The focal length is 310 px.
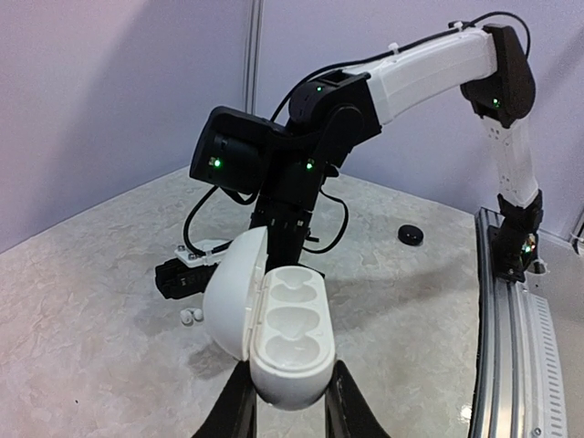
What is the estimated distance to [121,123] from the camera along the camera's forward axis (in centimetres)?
56.9

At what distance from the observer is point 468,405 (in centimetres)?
25.4

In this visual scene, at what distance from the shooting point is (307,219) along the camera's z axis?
0.29 meters

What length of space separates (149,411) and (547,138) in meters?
0.90

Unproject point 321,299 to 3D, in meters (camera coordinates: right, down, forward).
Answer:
(0.010, 0.028, 0.100)

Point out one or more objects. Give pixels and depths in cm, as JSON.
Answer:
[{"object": "open white case", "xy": [292, 319], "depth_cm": 8.9}]

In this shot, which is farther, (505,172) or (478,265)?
(478,265)

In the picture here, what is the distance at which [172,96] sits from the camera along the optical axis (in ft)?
2.19

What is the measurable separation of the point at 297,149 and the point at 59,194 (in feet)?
1.64

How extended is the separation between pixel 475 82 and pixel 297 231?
0.30 metres

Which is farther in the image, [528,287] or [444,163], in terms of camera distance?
[444,163]

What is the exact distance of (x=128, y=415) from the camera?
22.3 centimetres

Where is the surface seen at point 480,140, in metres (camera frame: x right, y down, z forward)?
(0.469, -0.182, 0.652)

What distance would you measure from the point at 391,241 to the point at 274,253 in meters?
0.32

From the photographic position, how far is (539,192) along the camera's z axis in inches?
16.65

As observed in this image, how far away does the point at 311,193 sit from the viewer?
0.947 ft

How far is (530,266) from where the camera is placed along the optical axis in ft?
1.61

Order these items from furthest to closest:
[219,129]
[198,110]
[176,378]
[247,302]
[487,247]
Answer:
[198,110]
[487,247]
[176,378]
[219,129]
[247,302]
